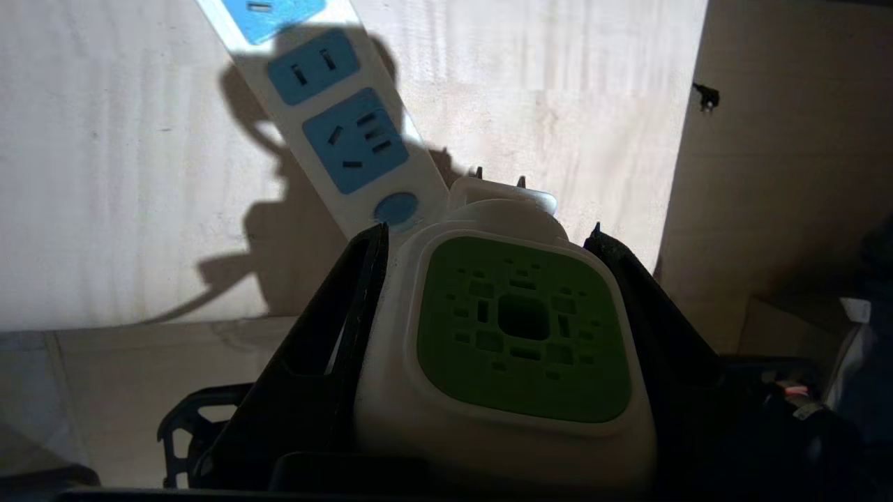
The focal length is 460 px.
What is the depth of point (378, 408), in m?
0.074
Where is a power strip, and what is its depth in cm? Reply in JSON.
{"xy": [296, 40], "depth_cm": 18.0}
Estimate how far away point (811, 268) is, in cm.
118.6
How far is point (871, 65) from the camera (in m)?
1.024
